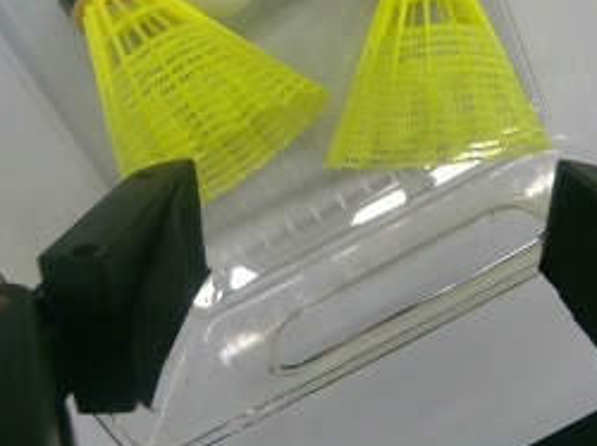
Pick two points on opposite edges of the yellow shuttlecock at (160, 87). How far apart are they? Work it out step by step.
Real size ≈ 4.2 cm
Opposite edges: (115, 150), (210, 19)
Apparent size = sqrt((210 - 115)^2 + (150 - 19)^2) = 162 px
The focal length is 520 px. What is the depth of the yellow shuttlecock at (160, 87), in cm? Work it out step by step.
Distance = focal length * real size / apparent size = 520 * 4.2 / 162 = 13.5 cm
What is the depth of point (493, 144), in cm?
13.7
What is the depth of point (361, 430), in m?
0.222
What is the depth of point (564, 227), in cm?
10.3
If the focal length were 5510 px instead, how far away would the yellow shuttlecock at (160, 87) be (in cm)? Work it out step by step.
Distance = focal length * real size / apparent size = 5510 * 4.2 / 162 = 142.9 cm
